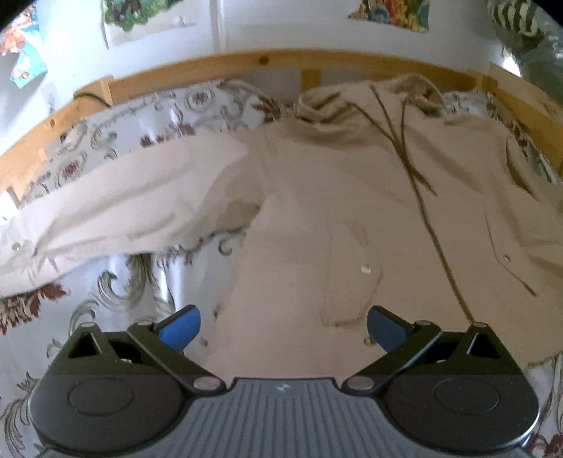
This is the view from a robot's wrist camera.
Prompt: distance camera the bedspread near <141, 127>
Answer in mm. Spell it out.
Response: three hundred seventy-six millimetres

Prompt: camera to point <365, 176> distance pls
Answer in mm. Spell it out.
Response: four hundred nineteen millimetres

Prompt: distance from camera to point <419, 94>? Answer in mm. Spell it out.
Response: four hundred fifty-eight millimetres

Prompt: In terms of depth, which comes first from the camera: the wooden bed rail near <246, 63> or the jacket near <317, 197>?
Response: the jacket

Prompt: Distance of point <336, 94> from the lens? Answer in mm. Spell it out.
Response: four hundred fifty-four millimetres

